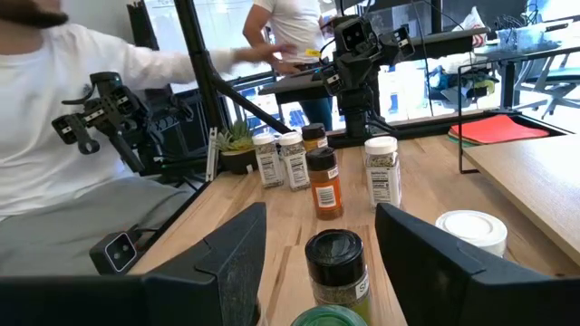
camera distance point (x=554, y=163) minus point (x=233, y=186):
-25 centimetres
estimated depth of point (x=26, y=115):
54 centimetres
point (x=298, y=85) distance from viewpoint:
101 centimetres
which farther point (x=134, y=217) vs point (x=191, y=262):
point (x=134, y=217)
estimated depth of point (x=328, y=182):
43 centimetres
